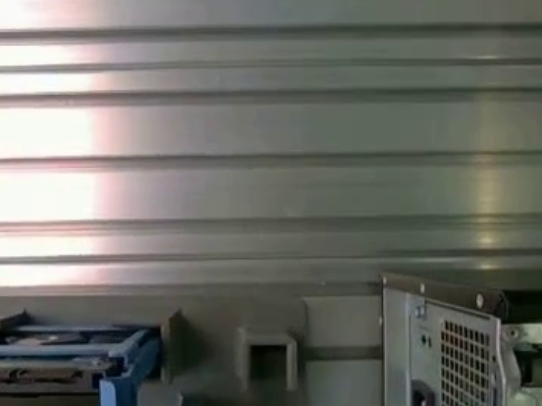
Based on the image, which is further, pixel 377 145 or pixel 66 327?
pixel 377 145

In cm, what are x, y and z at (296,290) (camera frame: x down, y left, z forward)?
(5.4, -1.6, 37.3)

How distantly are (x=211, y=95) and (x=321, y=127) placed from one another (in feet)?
0.232

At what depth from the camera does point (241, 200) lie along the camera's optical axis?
37.4 cm

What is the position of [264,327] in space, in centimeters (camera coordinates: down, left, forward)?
(7.6, 0.4, 36.4)

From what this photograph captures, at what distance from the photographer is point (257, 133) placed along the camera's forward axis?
37.8 cm

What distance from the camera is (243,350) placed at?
1.058ft

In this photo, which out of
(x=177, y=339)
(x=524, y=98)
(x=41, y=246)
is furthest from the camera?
(x=524, y=98)

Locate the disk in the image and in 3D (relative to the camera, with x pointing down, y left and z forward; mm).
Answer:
[16,379], at (65, 94, 212)

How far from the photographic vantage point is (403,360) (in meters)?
0.359

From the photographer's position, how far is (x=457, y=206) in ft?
1.257

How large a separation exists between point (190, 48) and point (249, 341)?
18.3 cm

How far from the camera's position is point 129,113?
1.224 feet

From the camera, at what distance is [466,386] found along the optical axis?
10.70 inches

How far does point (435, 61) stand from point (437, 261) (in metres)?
0.124

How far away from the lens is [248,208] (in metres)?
0.374

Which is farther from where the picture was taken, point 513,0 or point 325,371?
point 513,0

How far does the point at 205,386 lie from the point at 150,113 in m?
0.171
